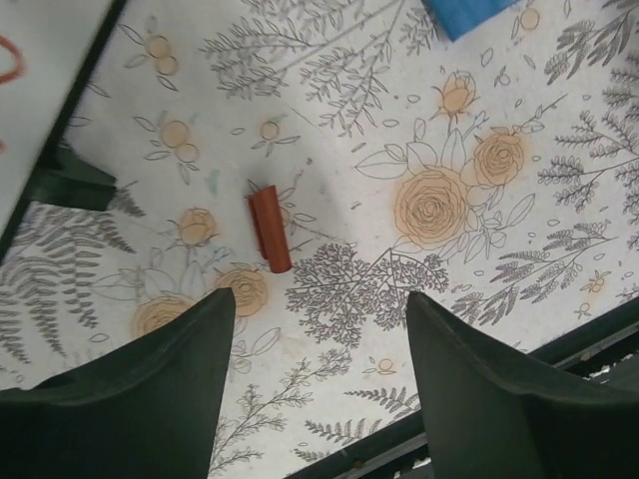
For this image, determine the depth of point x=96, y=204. around 18.0cm
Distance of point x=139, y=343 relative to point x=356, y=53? around 15.7cm
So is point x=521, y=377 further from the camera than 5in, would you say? no
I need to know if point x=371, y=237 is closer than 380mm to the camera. yes
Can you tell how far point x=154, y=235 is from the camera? around 20.7cm
